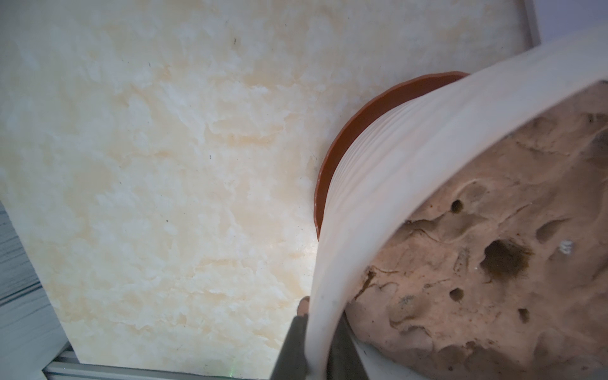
depth from camera for the spot at (497, 286)
Tell me briefly.
That's 10.3cm.
Which lies at the greater depth: the spot at (136, 92) or the spot at (135, 285)? Tell me briefly.
The farther one is the spot at (135, 285).
For this image, determine the depth of the spot at (62, 294). Tell me briefly.
Its depth is about 30.8cm.
Tell me if the spot at (503, 163) is farther away than the spot at (106, 347). Write 1 for yes and 0 for no.
0
Distance of the spot at (268, 132) from the lens? Tell me briefly.
20.6cm, roughly.
